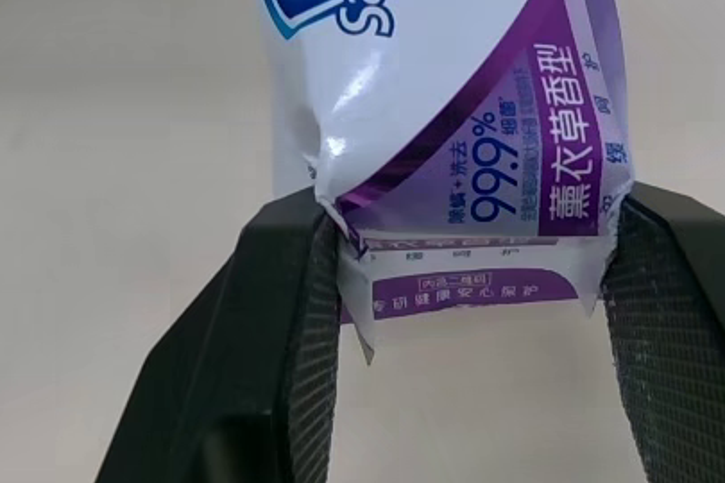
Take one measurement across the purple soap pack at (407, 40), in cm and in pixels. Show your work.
Actual size ~ 4.5 cm
Opposite edges: (272, 61), (615, 9)
Size in pixels = sqrt((615 - 272)**2 + (61 - 9)**2) = 347 px
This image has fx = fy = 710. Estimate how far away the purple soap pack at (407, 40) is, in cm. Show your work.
Distance from the camera = focal length * actual size / size in pixels = 710 * 4.5 / 347 = 9.2 cm
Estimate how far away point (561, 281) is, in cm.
8.9
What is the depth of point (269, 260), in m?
0.071
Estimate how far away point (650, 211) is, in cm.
7.9
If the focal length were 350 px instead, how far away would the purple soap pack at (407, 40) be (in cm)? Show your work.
Distance from the camera = focal length * actual size / size in pixels = 350 * 4.5 / 347 = 4.5 cm
